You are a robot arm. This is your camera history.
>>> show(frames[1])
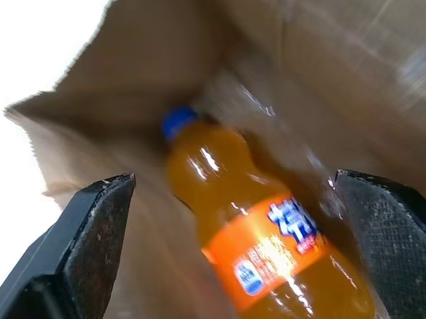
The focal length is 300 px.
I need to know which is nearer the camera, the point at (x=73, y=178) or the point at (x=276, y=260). the point at (x=73, y=178)
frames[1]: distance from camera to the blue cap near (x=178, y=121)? around 188 millimeters
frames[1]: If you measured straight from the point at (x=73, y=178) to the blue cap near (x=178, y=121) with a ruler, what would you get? around 89 millimeters
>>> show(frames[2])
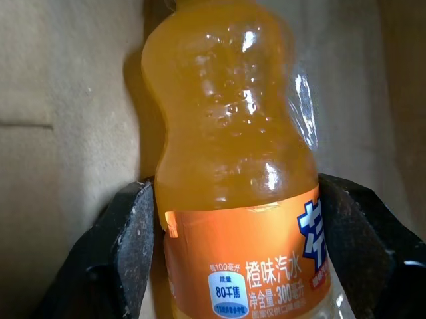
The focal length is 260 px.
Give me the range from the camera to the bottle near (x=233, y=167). around 79 millimeters
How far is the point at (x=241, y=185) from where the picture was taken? around 77 millimeters
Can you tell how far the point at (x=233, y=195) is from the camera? around 77 millimeters
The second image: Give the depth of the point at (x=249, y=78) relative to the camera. around 83 millimeters
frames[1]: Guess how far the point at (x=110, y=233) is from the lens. around 80 millimeters
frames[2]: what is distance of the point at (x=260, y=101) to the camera around 85 millimeters
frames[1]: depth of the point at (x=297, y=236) around 143 millimeters
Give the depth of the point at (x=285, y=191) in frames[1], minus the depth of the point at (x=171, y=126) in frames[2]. 68 millimeters
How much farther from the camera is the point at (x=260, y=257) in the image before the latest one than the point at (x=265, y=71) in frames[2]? 55 millimeters
